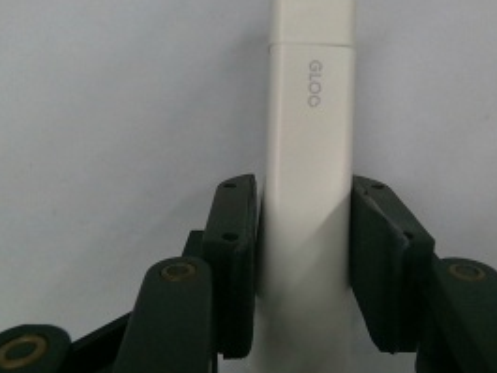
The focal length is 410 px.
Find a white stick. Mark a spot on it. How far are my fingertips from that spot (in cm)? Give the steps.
Where the fingertips would meet: pixel (310, 229), depth ≈ 11.2 cm
White stick: pixel (306, 207), depth ≈ 8.1 cm
Ahead = object depth − fingertip depth = 8.1 − 11.2 = -3.1 cm
Right of the fingertips ≈ -0.4 cm
Down from the fingertips ≈ -0.6 cm
Straight-line distance = √(ahead² + right² + down²) = √((-3.1)² + (-0.4)² + (-0.6)²) = 3.2 cm
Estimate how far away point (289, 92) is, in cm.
8.2
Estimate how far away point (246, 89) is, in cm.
11.1
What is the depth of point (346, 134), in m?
0.08
